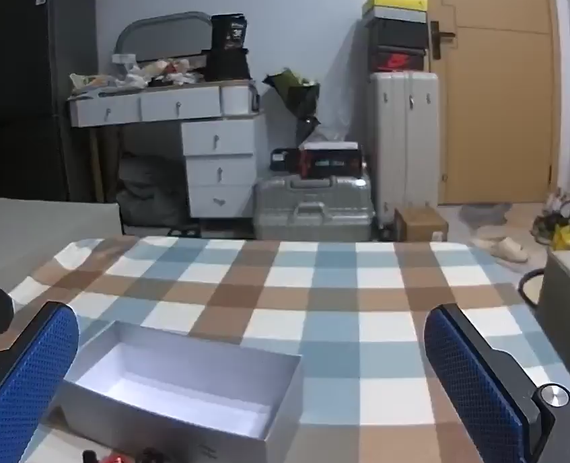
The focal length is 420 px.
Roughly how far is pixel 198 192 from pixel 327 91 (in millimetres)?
879

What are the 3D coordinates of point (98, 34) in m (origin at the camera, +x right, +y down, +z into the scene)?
(-1.126, -1.178, 2.127)

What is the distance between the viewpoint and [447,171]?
7.296 ft

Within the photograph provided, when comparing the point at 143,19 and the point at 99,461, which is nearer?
the point at 99,461

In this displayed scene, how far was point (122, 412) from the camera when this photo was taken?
0.858ft

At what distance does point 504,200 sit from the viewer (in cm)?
223.4

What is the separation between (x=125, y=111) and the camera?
1.808 metres

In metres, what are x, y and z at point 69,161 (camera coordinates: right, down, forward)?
(-1.130, -0.351, 1.951)

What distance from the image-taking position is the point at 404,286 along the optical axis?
54.6cm

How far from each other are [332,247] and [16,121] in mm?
2028

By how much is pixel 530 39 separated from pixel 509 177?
0.820m

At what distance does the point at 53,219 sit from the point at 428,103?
1.486 meters

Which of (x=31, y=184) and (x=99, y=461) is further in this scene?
(x=31, y=184)

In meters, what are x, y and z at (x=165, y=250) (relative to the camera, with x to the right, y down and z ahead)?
(-0.204, 0.034, 0.696)

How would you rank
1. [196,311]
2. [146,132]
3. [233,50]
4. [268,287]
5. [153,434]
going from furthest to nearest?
[146,132], [233,50], [268,287], [196,311], [153,434]

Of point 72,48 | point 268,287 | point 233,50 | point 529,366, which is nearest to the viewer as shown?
point 529,366

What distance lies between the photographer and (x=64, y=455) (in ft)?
0.880

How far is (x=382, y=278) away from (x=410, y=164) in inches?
49.64

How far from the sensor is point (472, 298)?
0.495 metres

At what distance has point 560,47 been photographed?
73.23 inches

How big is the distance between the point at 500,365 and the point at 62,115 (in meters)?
2.230

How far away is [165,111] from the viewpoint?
1782 millimetres

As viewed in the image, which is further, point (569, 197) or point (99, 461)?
point (569, 197)
